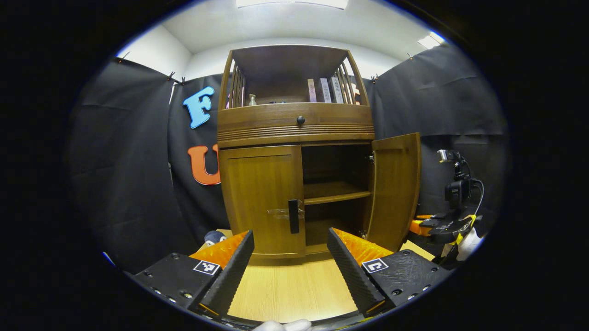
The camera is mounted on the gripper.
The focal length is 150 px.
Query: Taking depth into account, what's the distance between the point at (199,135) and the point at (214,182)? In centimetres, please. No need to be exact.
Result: 38 centimetres
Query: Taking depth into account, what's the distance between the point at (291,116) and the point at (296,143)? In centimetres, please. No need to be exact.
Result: 10 centimetres
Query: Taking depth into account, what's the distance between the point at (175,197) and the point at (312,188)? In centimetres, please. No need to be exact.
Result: 87 centimetres
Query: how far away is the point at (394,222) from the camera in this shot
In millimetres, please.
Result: 341 millimetres
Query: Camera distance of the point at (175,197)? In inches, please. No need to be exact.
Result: 28 inches
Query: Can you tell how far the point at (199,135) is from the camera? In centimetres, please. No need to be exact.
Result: 83 centimetres
